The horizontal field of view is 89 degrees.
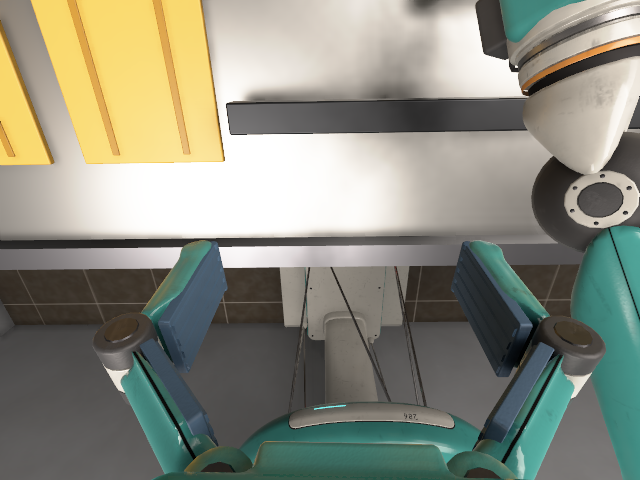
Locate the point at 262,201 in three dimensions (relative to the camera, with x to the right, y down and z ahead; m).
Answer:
(-0.071, -0.047, 0.401)

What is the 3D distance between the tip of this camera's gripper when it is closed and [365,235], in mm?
290

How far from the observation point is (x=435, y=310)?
1.538 metres

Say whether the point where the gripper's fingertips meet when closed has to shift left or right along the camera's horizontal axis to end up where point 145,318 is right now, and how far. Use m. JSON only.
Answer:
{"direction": "left", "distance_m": 0.058}

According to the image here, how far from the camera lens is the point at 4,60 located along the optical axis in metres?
0.327

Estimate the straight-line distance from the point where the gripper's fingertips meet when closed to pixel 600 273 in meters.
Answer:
0.150

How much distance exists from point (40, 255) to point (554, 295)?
5.942 feet

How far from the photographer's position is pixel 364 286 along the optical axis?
1.217 meters

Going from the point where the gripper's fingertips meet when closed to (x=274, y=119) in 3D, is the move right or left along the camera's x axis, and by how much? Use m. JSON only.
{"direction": "left", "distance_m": 0.052}

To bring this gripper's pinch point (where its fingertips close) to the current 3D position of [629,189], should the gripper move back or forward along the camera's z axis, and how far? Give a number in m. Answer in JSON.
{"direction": "forward", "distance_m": 0.027}

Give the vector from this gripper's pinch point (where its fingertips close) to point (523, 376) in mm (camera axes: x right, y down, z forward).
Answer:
(41, 22, -59)

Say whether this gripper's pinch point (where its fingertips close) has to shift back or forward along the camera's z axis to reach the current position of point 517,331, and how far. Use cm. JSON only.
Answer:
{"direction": "back", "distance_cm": 4.4}

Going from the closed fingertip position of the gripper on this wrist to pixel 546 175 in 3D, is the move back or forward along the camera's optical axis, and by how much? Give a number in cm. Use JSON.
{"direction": "forward", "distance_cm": 6.1}

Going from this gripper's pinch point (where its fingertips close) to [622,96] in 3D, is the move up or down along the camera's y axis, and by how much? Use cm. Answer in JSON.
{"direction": "up", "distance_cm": 8.1}

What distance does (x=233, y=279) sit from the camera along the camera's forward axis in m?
1.468

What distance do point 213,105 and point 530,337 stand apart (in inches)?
13.72

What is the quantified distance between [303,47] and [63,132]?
28.4 centimetres

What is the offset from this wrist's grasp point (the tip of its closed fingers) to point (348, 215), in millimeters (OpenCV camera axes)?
(28, -41, 272)

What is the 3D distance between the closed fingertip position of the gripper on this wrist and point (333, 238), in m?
0.282

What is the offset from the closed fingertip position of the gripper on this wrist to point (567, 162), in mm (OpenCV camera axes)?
(128, -53, 43)
